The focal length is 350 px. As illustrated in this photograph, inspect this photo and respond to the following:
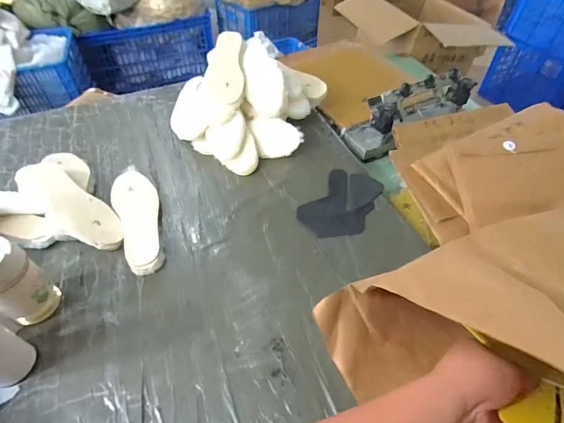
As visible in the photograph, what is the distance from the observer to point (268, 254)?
65.9cm

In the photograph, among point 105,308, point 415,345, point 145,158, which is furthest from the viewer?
point 145,158

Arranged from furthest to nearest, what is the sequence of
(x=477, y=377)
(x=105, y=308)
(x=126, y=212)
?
(x=126, y=212) → (x=105, y=308) → (x=477, y=377)

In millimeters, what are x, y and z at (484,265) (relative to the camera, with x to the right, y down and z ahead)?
(273, 73, 466)

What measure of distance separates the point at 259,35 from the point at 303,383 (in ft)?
4.22

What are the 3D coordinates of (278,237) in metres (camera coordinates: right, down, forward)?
(-0.006, 0.052, 0.681)

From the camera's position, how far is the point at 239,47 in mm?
861

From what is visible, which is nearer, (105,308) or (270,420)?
(270,420)

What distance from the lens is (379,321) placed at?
43.0 cm

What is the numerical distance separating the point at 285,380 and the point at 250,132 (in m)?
0.54

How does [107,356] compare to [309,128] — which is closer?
[107,356]

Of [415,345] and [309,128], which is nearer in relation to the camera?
[415,345]

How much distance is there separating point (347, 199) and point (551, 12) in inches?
78.34

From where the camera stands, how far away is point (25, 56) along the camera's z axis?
1444 mm

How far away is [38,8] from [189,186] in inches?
60.30

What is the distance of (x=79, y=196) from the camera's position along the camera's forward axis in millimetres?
683

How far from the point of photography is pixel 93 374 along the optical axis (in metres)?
0.53

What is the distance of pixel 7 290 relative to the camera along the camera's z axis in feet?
1.67

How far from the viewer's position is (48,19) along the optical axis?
1.65 meters

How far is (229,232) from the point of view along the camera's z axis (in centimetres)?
69.4

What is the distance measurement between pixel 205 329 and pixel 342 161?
1.537ft

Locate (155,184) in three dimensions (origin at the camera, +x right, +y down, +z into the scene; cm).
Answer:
(-28.3, -6.0, 77.3)

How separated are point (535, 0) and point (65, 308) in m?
2.50
